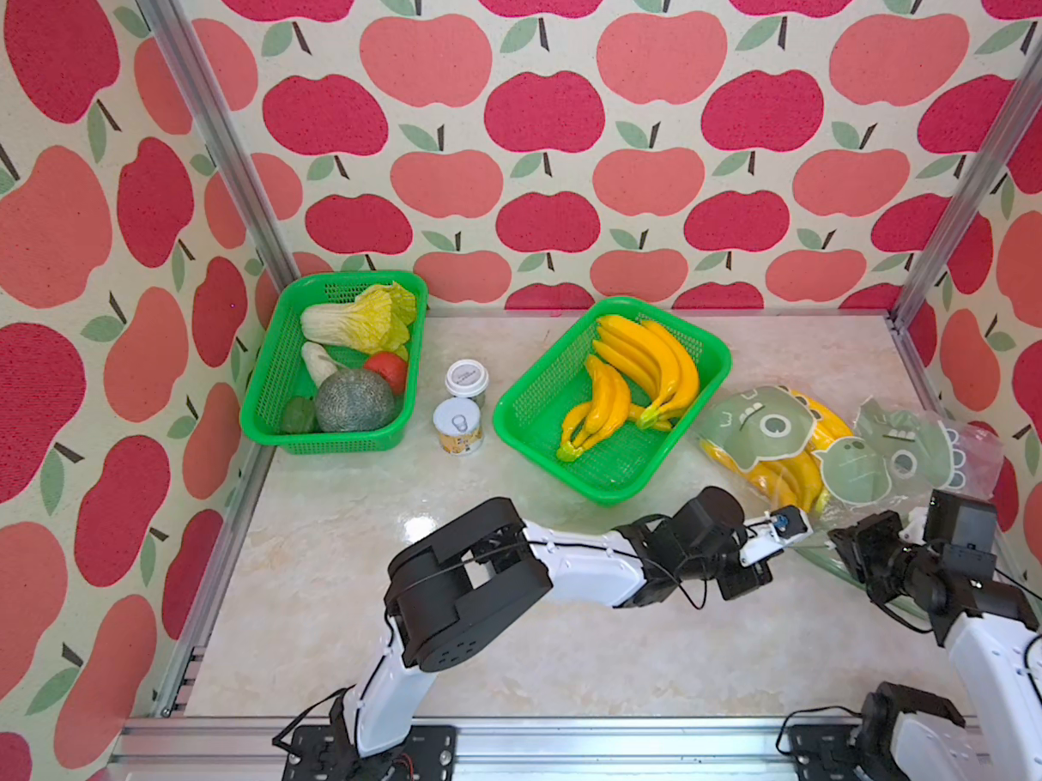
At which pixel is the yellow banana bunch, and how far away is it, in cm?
(655, 358), 104.3 cm
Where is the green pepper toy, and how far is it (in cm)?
(300, 411), 101.5 cm
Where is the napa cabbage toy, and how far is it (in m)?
(377, 319), 1.086 m
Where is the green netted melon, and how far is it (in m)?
(348, 398), 0.961 m
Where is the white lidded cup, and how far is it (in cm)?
(464, 377), 104.7 cm
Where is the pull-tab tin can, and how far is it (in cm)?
(457, 420), 100.8 cm
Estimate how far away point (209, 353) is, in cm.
94.2
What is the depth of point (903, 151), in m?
1.017
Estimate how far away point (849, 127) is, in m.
0.991
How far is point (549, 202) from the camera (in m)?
1.092
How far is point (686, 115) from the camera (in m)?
0.983
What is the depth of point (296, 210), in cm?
110.0
